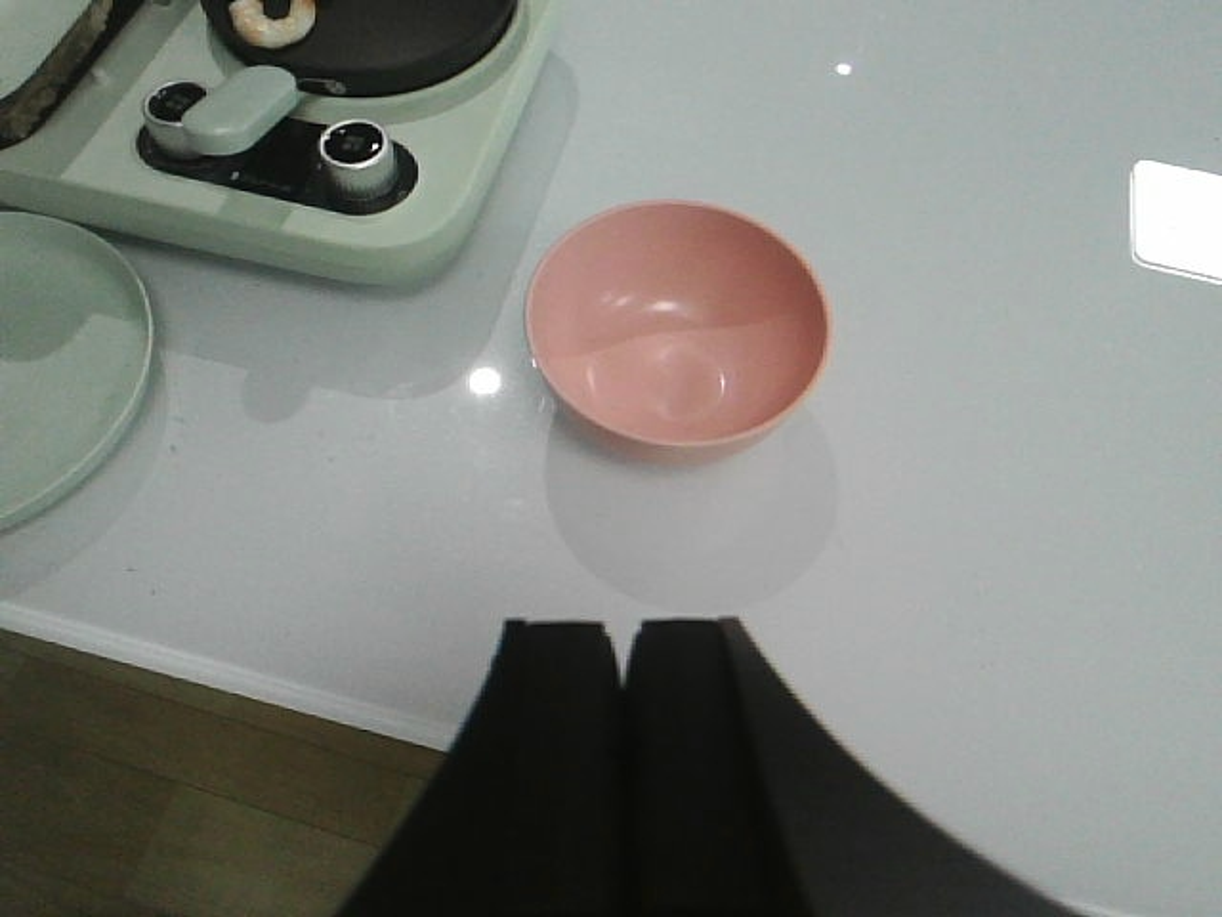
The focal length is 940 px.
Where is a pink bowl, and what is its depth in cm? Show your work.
Position in the image: (676, 323)
Endpoints: (527, 323), (827, 323)
Span in the image = 827 - 527 = 300 px
Physical span ≈ 13.2 cm
Distance from the camera = focal length × physical span / span in the image = 940 × 13.2 / 300 = 41.4 cm
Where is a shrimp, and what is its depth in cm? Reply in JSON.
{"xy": [270, 33], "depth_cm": 47.8}
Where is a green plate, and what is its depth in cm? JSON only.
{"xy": [73, 300], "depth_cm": 45.9}
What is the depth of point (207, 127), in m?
0.39
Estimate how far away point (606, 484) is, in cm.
43.2
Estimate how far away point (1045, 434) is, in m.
0.45
